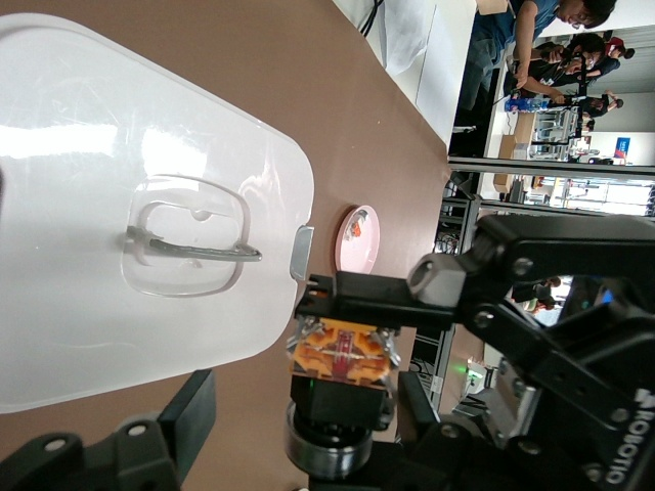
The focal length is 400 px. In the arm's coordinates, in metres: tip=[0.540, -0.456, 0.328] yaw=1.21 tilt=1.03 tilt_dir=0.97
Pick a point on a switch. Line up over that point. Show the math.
Switch: pixel (343, 399)
Going straight down, the gripper lands at: (301, 398)
Gap right in the image ≈ 0.009 m
Gap up in the image ≈ -0.002 m
Image right, in the arm's axes = (cos(yaw), sin(yaw)) = (cos(1.21), sin(1.21)) = (0.353, 0.936)
Image up, in the arm's axes = (-sin(yaw), cos(yaw)) = (-0.936, 0.353)
Move = gap right * image right + gap up * image up = 0.009 * (0.353, 0.936) + (-0.002) * (-0.936, 0.353) = (0.005, 0.008) m
Goal = tip + move = (0.540, -0.456) + (0.005, 0.008) = (0.545, -0.448) m
Length of the move = sqrt(0.005^2 + 0.008^2) = 0.009 m
Already lined up (within 0.02 m)? 0.009 < 0.02, so yes
